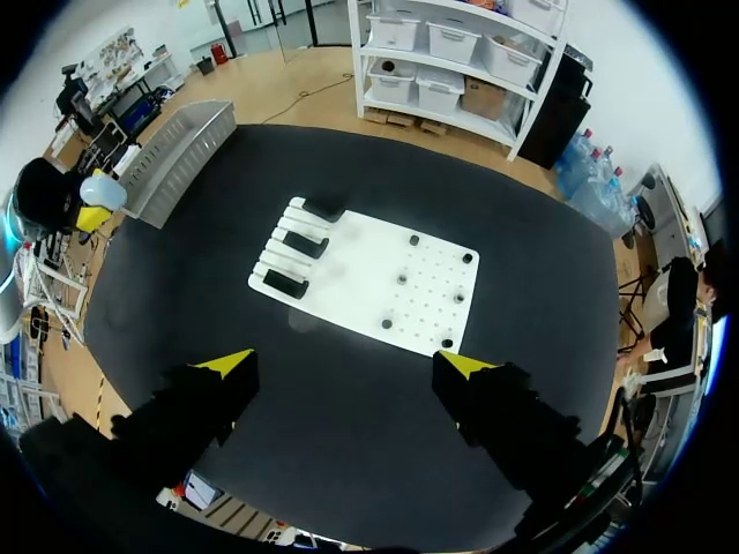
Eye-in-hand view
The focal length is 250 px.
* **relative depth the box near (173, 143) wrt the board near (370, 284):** 7 in.
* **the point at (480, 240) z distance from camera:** 13 in.
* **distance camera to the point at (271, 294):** 12 in.
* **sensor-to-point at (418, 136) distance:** 57 in.
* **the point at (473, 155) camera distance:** 54 in.
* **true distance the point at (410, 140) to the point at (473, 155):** 17 in.
